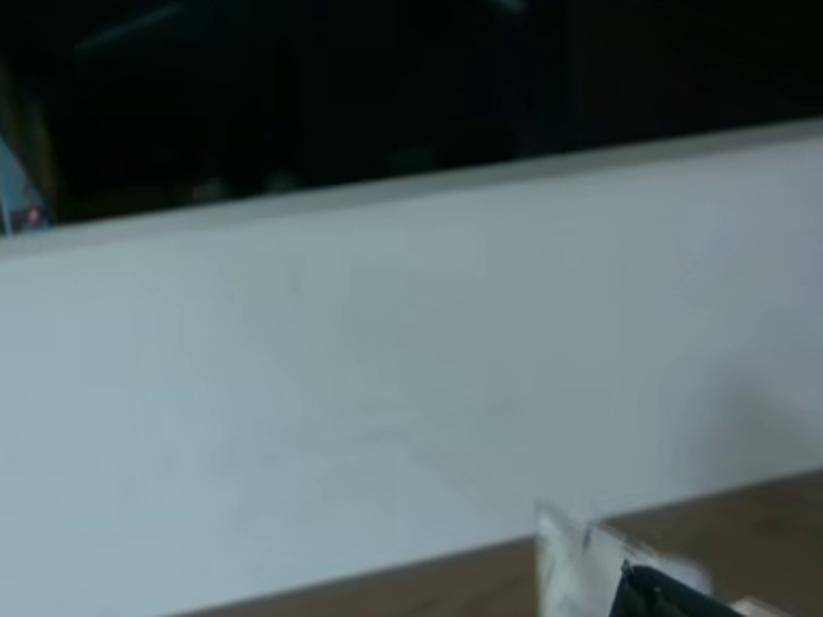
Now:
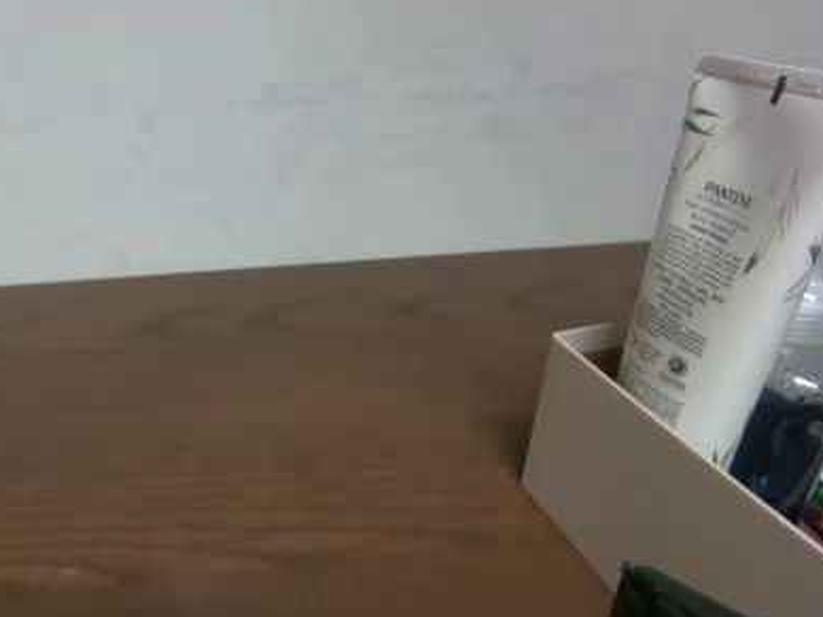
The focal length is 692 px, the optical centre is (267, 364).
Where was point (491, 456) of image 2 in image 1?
out of view
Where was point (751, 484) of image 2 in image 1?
out of view
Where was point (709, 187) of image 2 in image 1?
[565, 600]
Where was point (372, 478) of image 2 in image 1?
out of view
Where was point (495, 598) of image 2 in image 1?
out of view
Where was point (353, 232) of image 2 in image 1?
[317, 556]
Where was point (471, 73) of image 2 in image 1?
[394, 415]
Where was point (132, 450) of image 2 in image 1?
out of view
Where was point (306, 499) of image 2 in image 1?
out of view
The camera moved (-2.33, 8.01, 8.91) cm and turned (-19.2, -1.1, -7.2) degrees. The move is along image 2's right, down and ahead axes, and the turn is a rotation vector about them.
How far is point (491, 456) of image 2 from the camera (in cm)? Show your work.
Match in image 1: out of view, so can't triangulate
Estimated depth ≈ 38.8 cm
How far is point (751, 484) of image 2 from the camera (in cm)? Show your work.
Match in image 1: out of view, so can't triangulate
Estimated depth ≈ 29.1 cm
